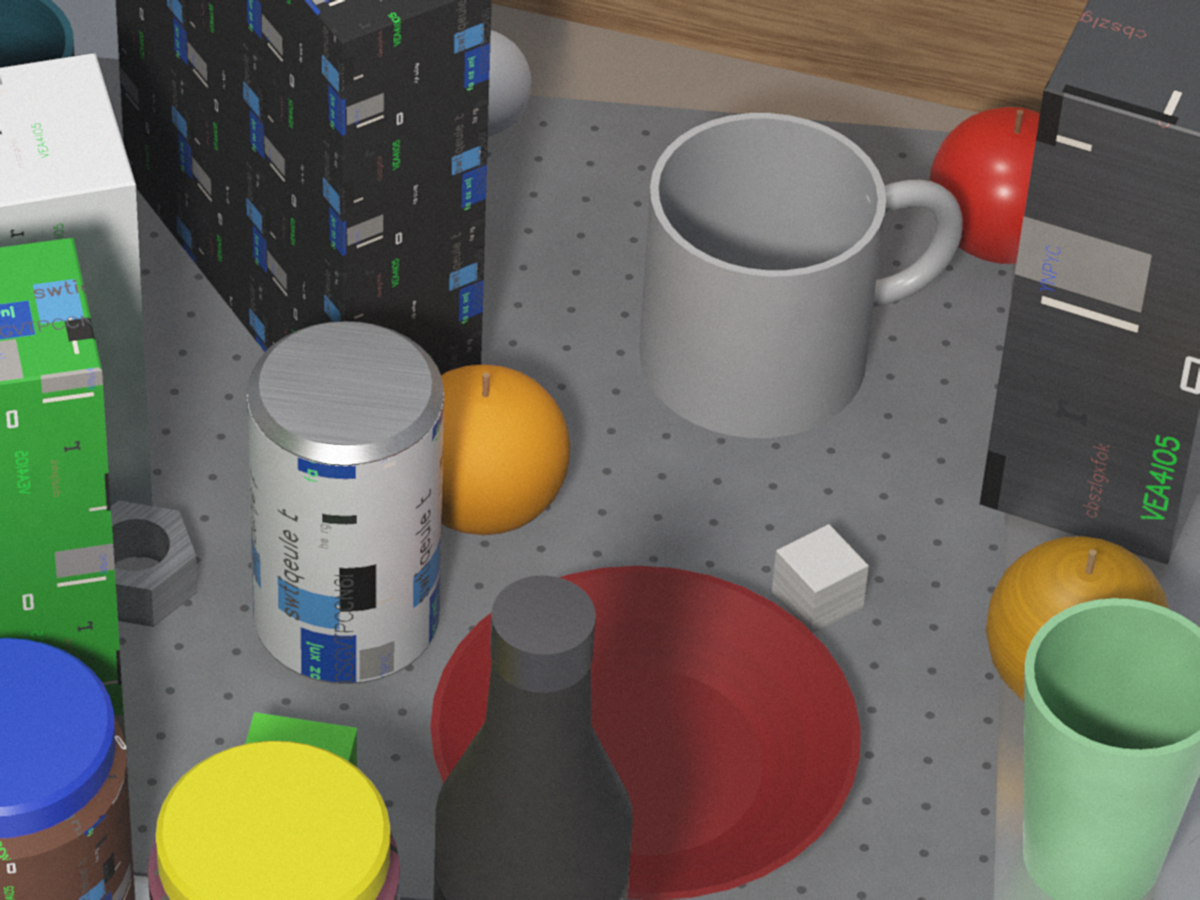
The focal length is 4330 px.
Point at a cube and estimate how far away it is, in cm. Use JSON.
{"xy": [820, 578], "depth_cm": 153.2}
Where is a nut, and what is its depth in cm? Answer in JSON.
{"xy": [161, 545], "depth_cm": 154.8}
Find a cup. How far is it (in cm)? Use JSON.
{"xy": [1089, 787], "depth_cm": 141.1}
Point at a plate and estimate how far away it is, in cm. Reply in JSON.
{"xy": [694, 724], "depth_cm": 151.0}
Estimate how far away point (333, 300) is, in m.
1.545
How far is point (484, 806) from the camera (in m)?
1.285
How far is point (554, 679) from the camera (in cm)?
124.3
